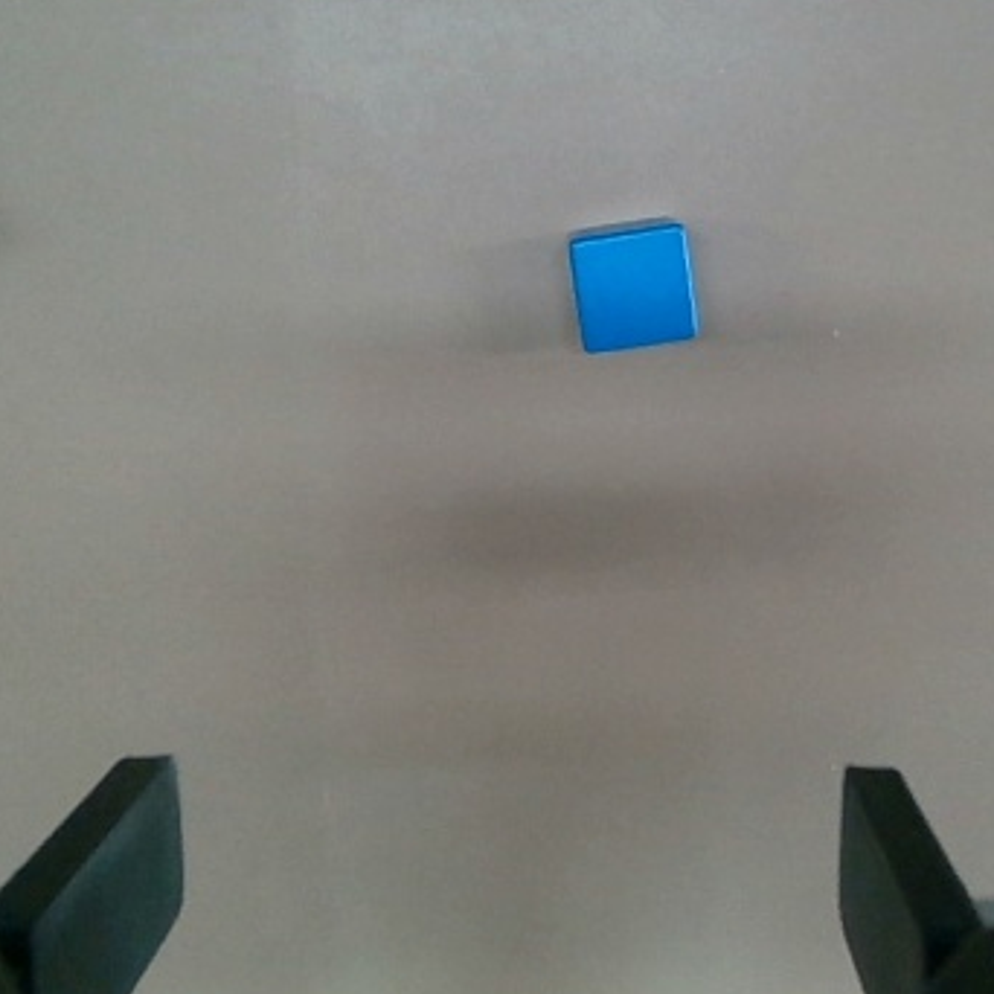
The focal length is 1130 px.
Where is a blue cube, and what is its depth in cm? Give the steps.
Position in the image: (635, 286)
Opposite edges: (624, 223), (643, 344)
Size in the image = √((643 − 624)² + (344 − 223)²) = 122 px
Actual size ≈ 5.2 cm
Distance = focal length × actual size ÷ size in the image = 1130 × 5.2 ÷ 122 = 48.2 cm
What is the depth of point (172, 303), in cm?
52.4
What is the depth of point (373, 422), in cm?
53.9
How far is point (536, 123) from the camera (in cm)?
51.0
